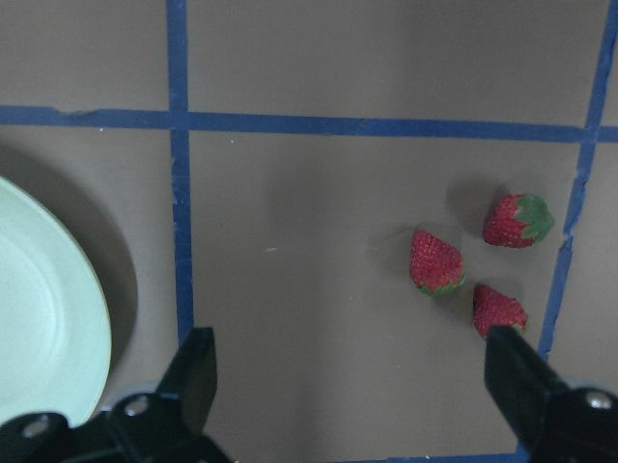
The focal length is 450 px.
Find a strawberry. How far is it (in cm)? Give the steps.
Location: (519, 222)
Edge pixels: (518, 195), (518, 247)
Size in the image = 247 - 195 = 52 px
Actual size ~ 2.9 cm
Depth = focal length * actual size / size in the image = 450 * 2.9 / 52 = 25.1 cm
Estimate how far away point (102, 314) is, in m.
0.241
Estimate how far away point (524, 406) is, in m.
0.117
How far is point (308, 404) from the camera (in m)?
0.299
